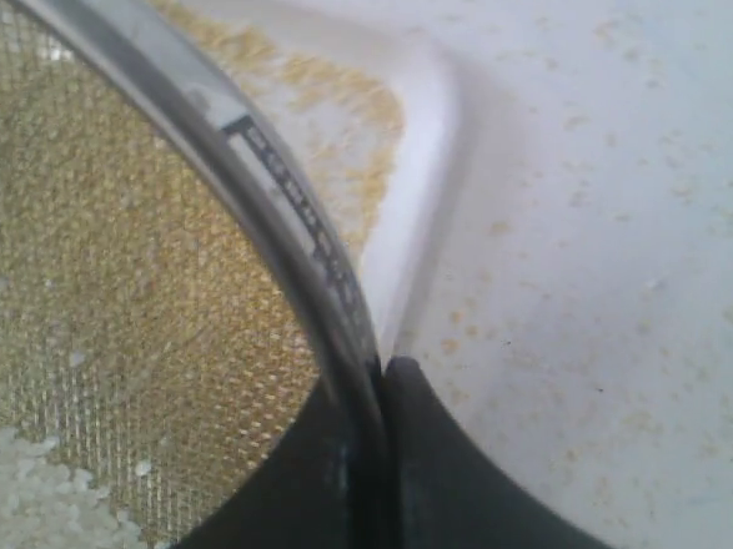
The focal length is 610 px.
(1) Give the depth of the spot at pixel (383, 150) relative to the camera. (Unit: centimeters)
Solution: 18.7 cm.
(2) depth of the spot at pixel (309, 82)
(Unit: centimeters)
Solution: 18.4 cm.
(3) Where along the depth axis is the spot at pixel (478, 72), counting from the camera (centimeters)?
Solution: 18.7 cm.
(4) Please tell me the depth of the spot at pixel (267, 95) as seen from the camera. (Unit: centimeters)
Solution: 18.5 cm.
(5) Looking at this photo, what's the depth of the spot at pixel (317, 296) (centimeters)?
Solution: 7.9 cm.
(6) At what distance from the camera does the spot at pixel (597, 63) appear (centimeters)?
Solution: 18.6 cm.
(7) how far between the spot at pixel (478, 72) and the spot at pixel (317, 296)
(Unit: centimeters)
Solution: 13.2 cm.
